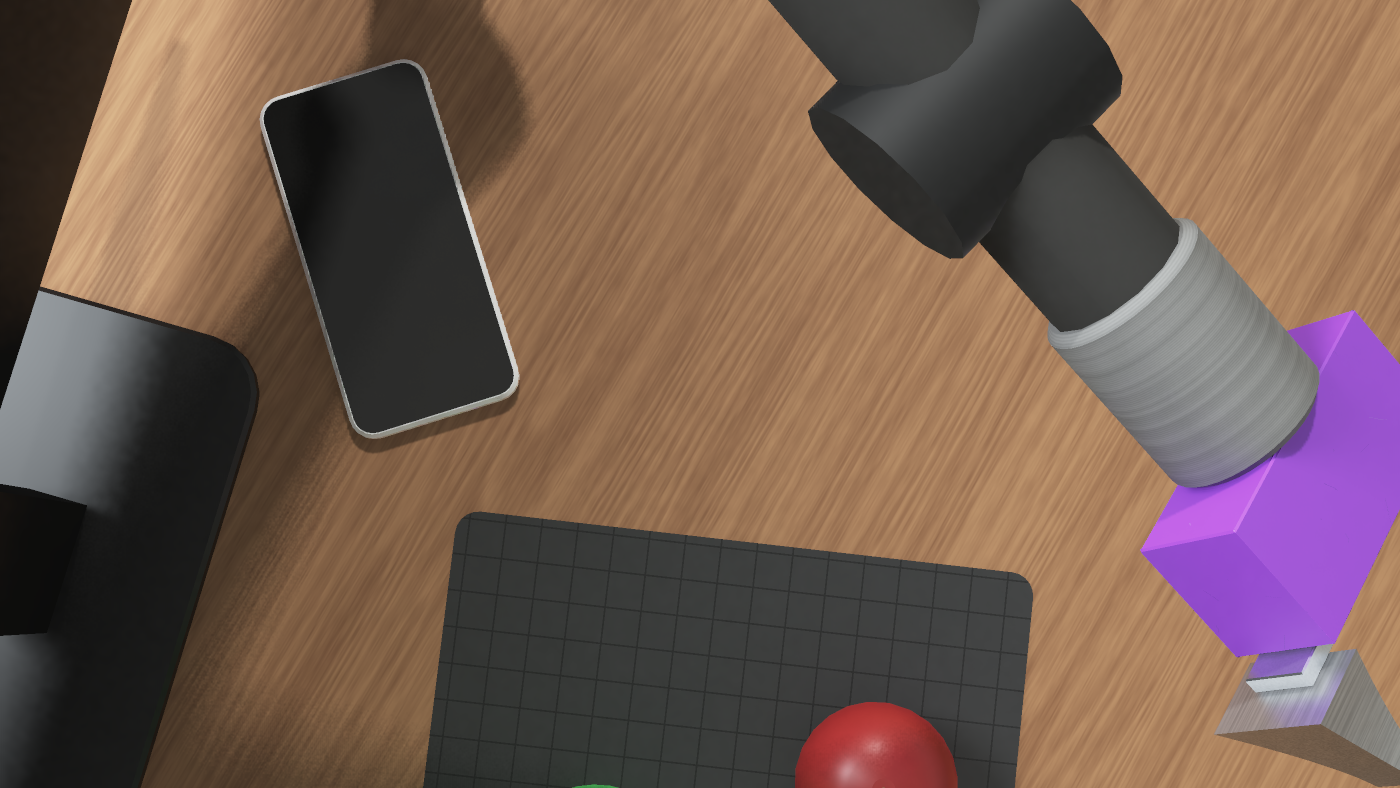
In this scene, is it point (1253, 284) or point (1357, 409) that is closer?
point (1357, 409)

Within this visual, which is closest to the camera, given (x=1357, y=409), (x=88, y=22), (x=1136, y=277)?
(x=1136, y=277)

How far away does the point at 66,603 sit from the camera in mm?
853

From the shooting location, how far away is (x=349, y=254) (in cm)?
87.0

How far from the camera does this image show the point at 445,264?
0.871 metres

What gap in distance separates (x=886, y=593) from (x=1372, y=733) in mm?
287

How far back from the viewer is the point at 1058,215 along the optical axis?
0.580 metres

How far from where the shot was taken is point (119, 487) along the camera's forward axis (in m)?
0.858

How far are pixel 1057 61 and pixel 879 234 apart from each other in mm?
319

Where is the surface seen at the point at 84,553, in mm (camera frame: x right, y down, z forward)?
(-256, 66, 855)

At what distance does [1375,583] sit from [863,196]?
10.73 inches

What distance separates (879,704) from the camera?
32.58 inches

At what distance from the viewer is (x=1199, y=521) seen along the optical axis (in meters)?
0.606

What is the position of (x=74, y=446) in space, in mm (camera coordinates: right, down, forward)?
(-261, 22, 859)

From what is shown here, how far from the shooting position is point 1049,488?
87.4 centimetres

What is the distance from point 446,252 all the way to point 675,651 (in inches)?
7.65

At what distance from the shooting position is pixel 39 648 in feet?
2.790

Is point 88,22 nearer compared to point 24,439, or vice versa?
point 88,22

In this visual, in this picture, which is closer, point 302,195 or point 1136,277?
point 1136,277

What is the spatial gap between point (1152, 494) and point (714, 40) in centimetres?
27.1

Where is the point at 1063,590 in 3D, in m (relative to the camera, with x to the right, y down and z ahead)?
(0.154, 0.083, 0.870)

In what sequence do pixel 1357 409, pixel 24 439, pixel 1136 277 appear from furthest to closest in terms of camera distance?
1. pixel 24 439
2. pixel 1357 409
3. pixel 1136 277

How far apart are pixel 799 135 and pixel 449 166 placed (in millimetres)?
151
